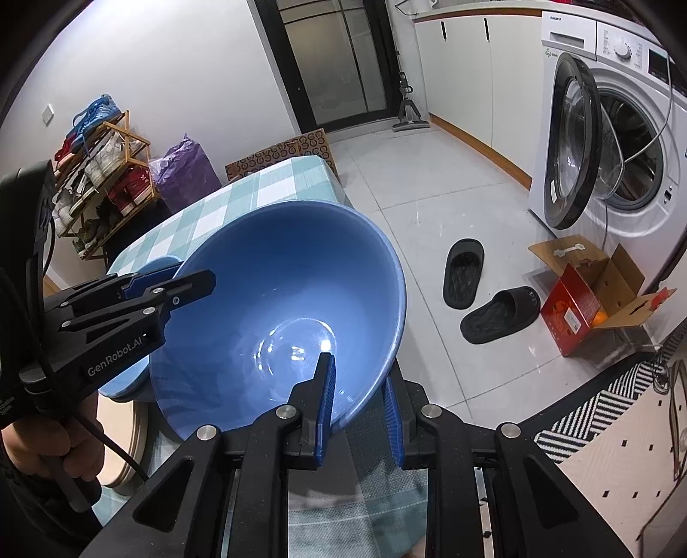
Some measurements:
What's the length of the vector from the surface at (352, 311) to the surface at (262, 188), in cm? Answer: Best guess: 41.6 cm.
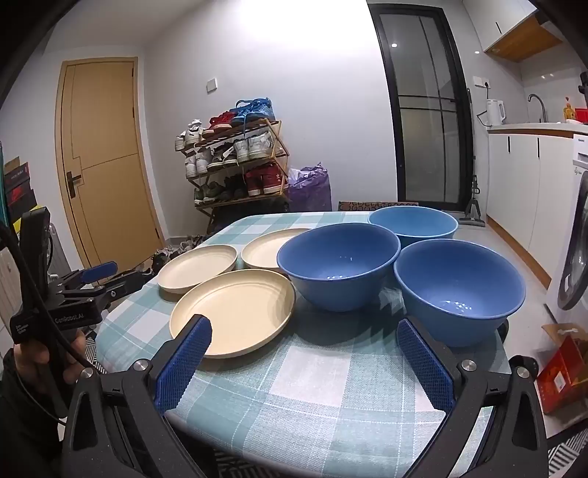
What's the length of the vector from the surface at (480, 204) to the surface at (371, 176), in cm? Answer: Best guess: 123.2 cm.
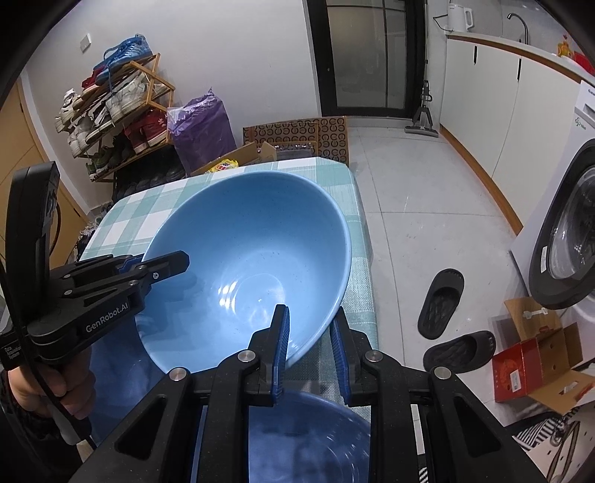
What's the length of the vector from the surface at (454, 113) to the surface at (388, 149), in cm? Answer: Best guess: 61.8 cm.
